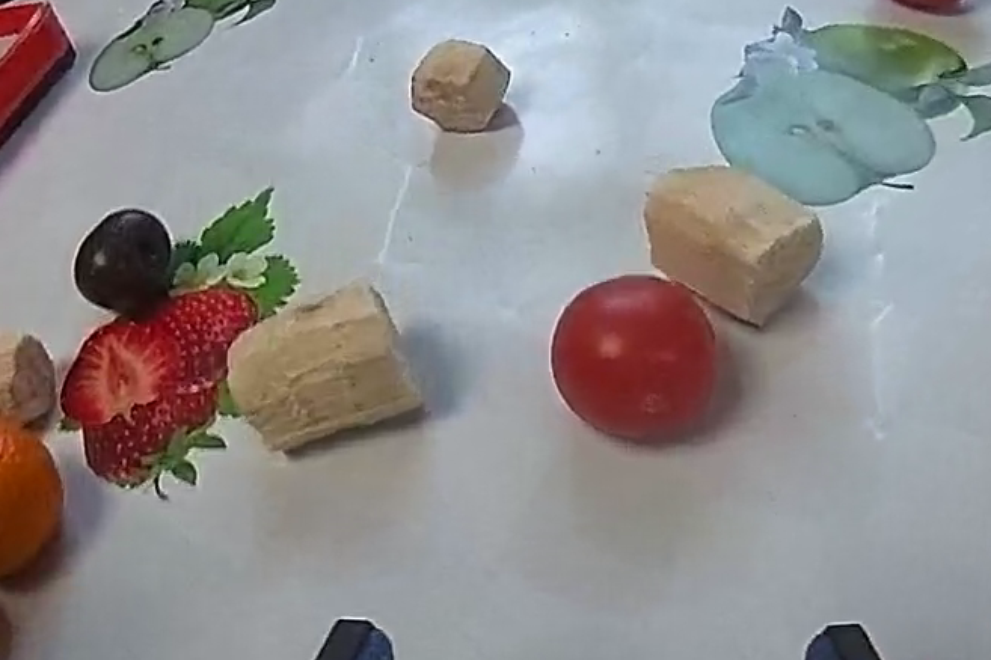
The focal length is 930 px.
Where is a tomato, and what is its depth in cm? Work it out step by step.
Pixel: (635, 357)
Edges: (551, 359), (726, 359)
Apparent size = 726 - 551 = 175 px
Real size ≈ 3.4 cm
Depth = focal length × real size / apparent size = 930 × 3.4 / 175 = 18.1 cm
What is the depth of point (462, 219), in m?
0.23
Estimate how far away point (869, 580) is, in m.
0.16
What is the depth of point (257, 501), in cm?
19.0
